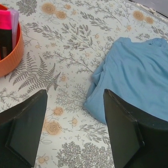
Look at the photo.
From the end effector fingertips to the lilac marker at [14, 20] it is 22.8cm.
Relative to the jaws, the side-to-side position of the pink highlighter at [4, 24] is 13.2cm to the left.
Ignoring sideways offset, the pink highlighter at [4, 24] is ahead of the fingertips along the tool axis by 17.3cm.
